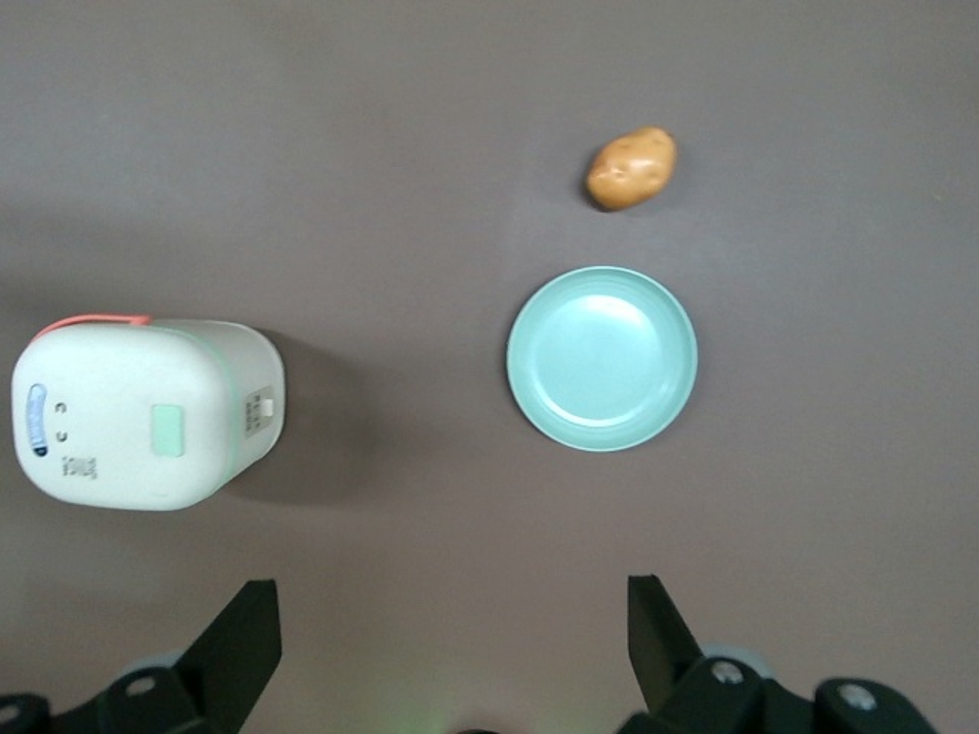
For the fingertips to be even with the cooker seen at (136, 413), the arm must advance 336 millimeters.
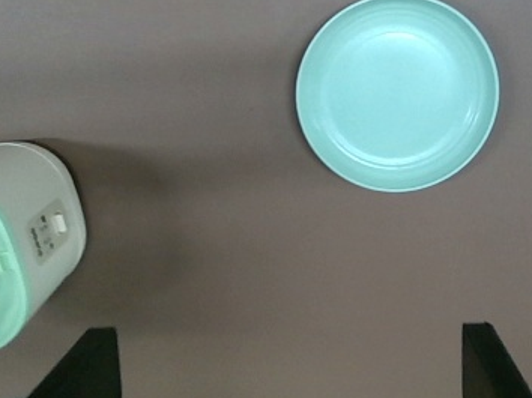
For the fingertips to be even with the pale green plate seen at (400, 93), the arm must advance 438 millimeters.
